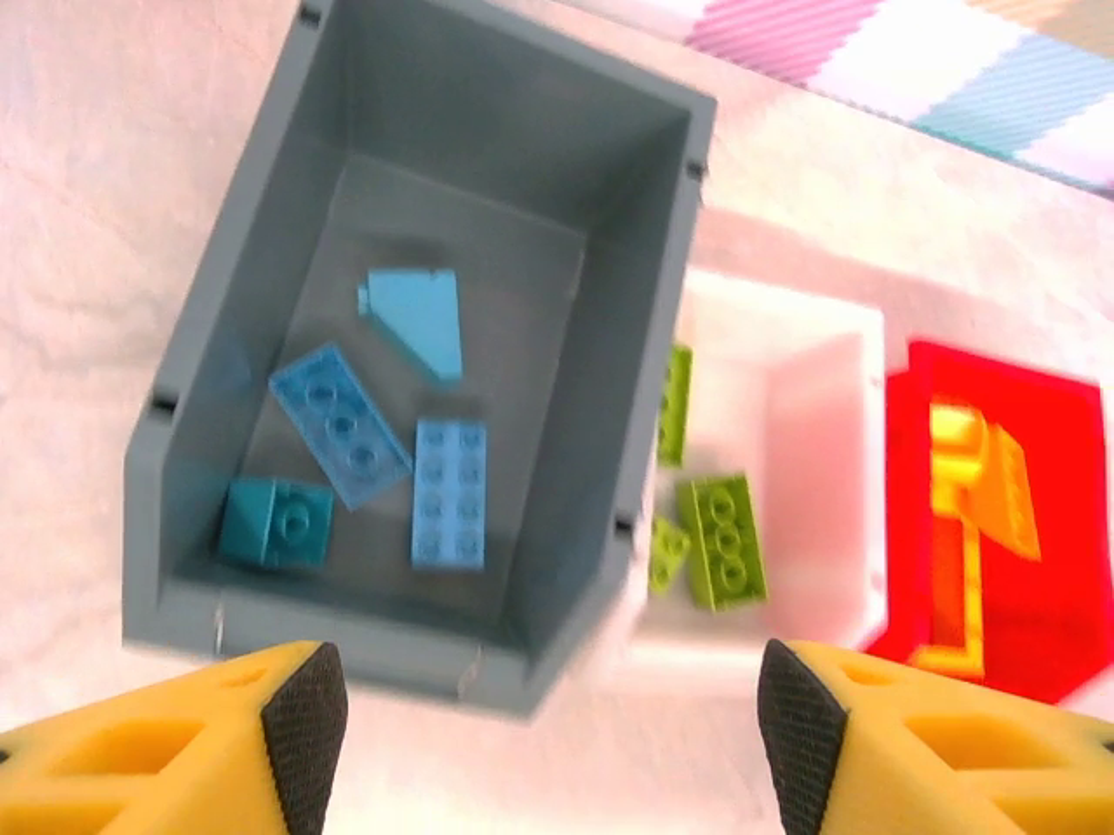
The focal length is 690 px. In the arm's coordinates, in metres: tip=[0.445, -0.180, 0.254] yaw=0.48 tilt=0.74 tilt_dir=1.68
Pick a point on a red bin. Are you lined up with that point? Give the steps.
Red bin: at (1071, 418)
Going straight down, the gripper lands at: (401, 614)
Error right in the image ~ 0.332 m
Error up in the image ~ 0.091 m
Image right, in the arm's axes = (cos(yaw), sin(yaw)) = (cos(0.48), sin(0.48)) = (0.887, 0.462)
Image up, in the arm's axes = (-sin(yaw), cos(yaw)) = (-0.462, 0.887)
Move = error right * image right + error up * image up = 0.332 * (0.887, 0.462) + 0.091 * (-0.462, 0.887) = (0.252, 0.234) m
New position = tip + move = (0.445, -0.180) + (0.252, 0.234) = (0.697, 0.054) m
Length of the move = sqrt(0.252**2 + 0.234**2) = 0.344 m
Lined up (within 0.02 m)? 0.344 >= 0.02, so no
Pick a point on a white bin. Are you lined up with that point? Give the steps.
White bin: at (818, 435)
Going straight down, the gripper lands at: (401, 614)
Error right in the image ~ 0.194 m
Error up in the image ~ 0.080 m
Image right, in the arm's axes = (cos(yaw), sin(yaw)) = (cos(0.48), sin(0.48)) = (0.887, 0.462)
Image up, in the arm's axes = (-sin(yaw), cos(yaw)) = (-0.462, 0.887)
Move = error right * image right + error up * image up = 0.194 * (0.887, 0.462) + 0.080 * (-0.462, 0.887) = (0.135, 0.161) m
New position = tip + move = (0.445, -0.180) + (0.135, 0.161) = (0.580, -0.019) m
Length of the move = sqrt(0.135**2 + 0.161**2) = 0.210 m
Lined up (within 0.02 m)? 0.210 >= 0.02, so no
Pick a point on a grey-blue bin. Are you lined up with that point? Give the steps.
Grey-blue bin: at (636, 366)
Going straight down, the gripper lands at: (401, 614)
Error right in the image ~ 0.071 m
Error up in the image ~ 0.086 m
Image right, in the arm's axes = (cos(yaw), sin(yaw)) = (cos(0.48), sin(0.48)) = (0.887, 0.462)
Image up, in the arm's axes = (-sin(yaw), cos(yaw)) = (-0.462, 0.887)
Move = error right * image right + error up * image up = 0.071 * (0.887, 0.462) + 0.086 * (-0.462, 0.887) = (0.023, 0.109) m
New position = tip + move = (0.445, -0.180) + (0.023, 0.109) = (0.468, -0.071) m
Length of the move = sqrt(0.023**2 + 0.109**2) = 0.111 m
Lined up (within 0.02 m)? 0.111 >= 0.02, so no
